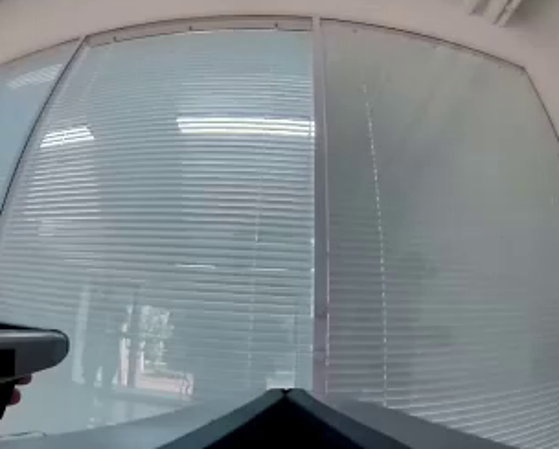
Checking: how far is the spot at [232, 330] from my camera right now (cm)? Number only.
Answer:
51.8
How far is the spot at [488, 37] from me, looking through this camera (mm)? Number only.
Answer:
860
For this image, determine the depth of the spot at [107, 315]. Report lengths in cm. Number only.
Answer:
51.9
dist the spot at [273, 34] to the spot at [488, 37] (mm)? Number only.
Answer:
853
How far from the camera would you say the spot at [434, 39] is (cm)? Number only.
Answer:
85.3
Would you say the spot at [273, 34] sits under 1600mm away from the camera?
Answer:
yes
